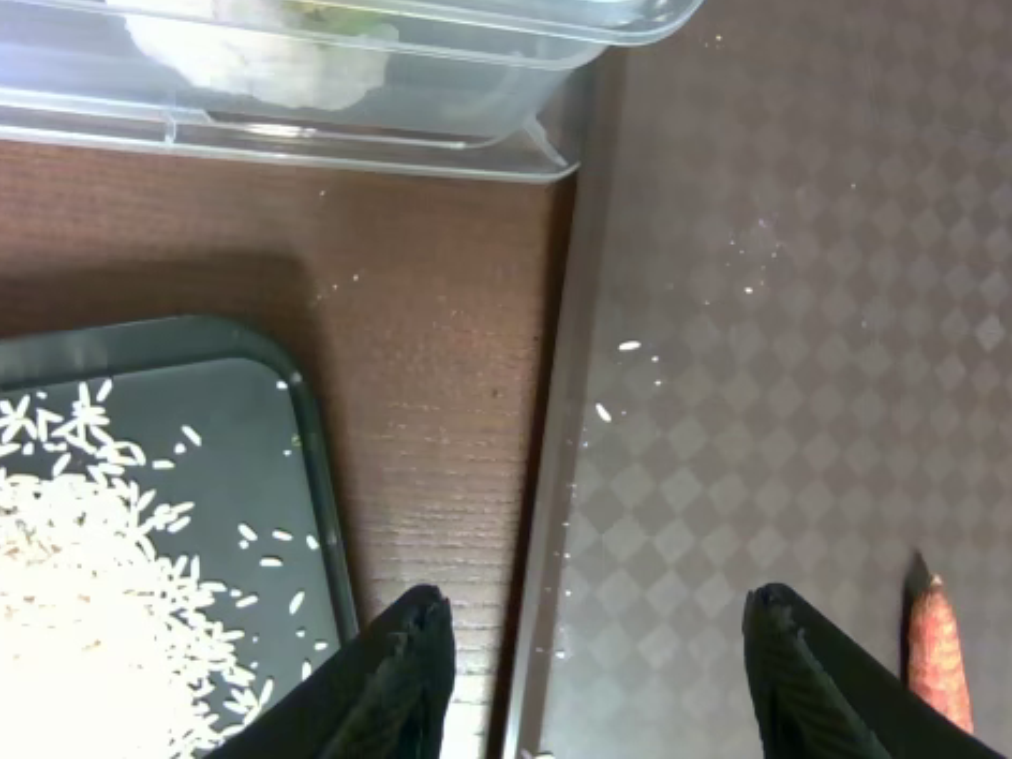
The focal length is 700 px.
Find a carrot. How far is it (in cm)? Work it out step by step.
Position in the image: (938, 680)
Edge pixels: (908, 662), (961, 653)
Size in pixels = √((961 - 908)² + (662 - 653)²) = 54 px
Real size ≈ 1.9 cm
Depth = focal length × real size / size in pixels = 700 × 1.9 / 54 = 24.6 cm
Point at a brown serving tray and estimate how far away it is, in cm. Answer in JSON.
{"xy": [914, 256], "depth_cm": 26.3}
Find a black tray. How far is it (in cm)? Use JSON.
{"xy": [198, 374], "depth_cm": 19.1}
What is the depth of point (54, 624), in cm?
18.2
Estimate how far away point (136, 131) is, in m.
0.19
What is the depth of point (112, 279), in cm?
18.9
